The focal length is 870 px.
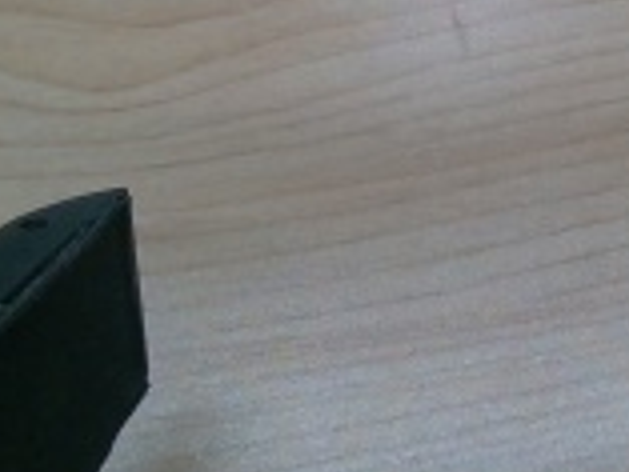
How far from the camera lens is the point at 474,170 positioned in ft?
0.45

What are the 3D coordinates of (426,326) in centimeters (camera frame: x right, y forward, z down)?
(1.6, 12.3, 1.3)

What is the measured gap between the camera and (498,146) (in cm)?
13.9

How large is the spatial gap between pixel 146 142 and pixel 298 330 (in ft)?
0.13

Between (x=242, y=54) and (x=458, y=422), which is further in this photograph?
(x=242, y=54)

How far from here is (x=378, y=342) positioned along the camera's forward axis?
0.400 feet

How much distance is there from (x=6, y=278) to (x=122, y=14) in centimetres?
8.9

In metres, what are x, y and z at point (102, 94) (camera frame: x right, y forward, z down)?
(-0.034, 0.147, -0.023)

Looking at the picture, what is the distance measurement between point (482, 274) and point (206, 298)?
0.130 ft

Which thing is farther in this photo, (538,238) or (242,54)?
(242,54)

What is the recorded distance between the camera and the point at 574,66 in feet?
0.48

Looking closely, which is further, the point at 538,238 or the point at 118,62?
the point at 118,62

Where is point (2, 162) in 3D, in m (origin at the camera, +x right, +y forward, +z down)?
(-0.047, 0.140, -0.012)

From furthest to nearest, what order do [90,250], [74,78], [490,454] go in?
[74,78] > [490,454] > [90,250]

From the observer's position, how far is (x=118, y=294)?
92 mm

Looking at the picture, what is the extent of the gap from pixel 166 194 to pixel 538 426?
0.06 metres

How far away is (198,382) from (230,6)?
7.1cm

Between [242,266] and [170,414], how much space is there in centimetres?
2.3

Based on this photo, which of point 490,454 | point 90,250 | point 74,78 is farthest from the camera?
point 74,78

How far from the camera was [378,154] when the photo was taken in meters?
0.14

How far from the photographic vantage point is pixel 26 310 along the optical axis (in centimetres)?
7.5

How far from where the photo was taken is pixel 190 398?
119 millimetres

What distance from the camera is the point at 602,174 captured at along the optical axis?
5.32 inches
